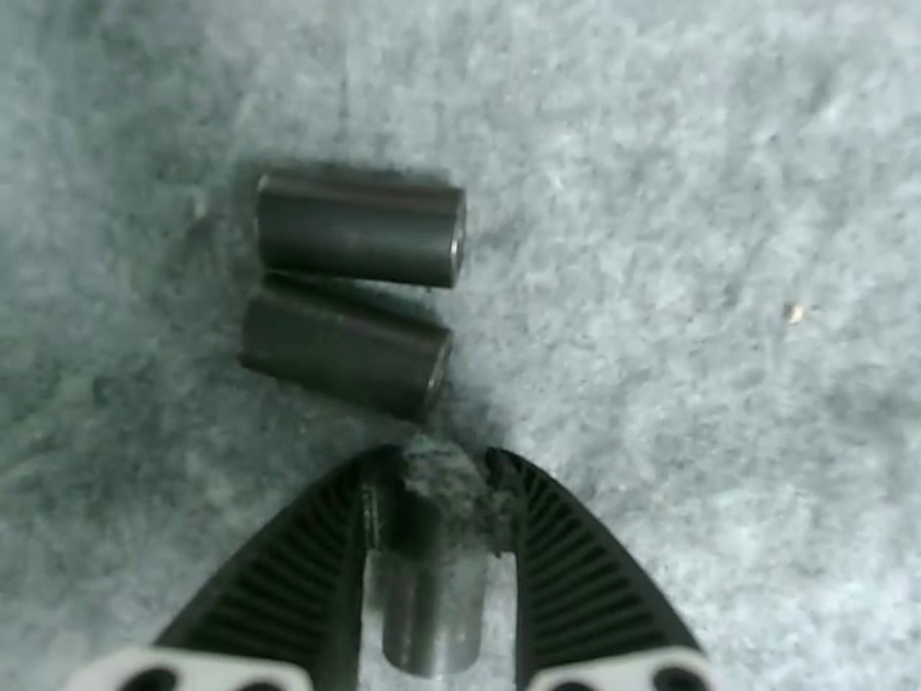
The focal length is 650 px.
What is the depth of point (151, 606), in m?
0.118
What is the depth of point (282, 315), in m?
0.107
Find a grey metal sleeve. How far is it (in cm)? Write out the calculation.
Location: (397, 233)
Endpoints: (257, 222), (463, 238)
Apparent size = √((463 - 257)² + (238 - 222)²) = 207 px
Actual size ≈ 3.4 cm
Distance from the camera = focal length · actual size / apparent size = 650 · 3.4 / 207 = 10.7 cm
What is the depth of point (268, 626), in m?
0.080
